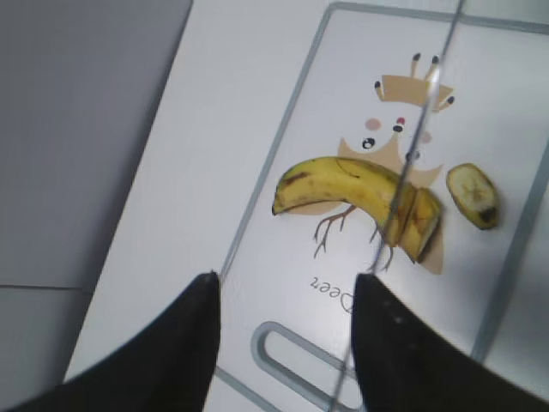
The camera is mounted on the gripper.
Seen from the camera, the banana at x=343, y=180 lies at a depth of 33.9 centimetres.
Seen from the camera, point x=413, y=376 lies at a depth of 8.0 centimetres.
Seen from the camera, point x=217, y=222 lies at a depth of 43.0 centimetres.
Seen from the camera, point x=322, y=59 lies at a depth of 41.3 centimetres.
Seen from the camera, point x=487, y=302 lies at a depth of 30.8 centimetres.
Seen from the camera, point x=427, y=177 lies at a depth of 34.4 centimetres.
